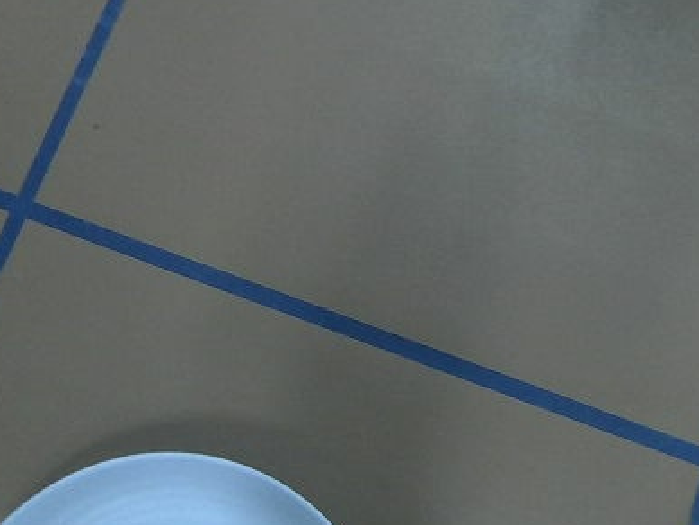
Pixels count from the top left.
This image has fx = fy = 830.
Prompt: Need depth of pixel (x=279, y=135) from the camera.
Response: about 472 mm

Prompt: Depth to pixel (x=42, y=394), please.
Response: about 464 mm

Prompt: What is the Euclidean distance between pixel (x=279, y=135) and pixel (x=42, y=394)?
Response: about 190 mm

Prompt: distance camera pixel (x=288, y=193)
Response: about 467 mm

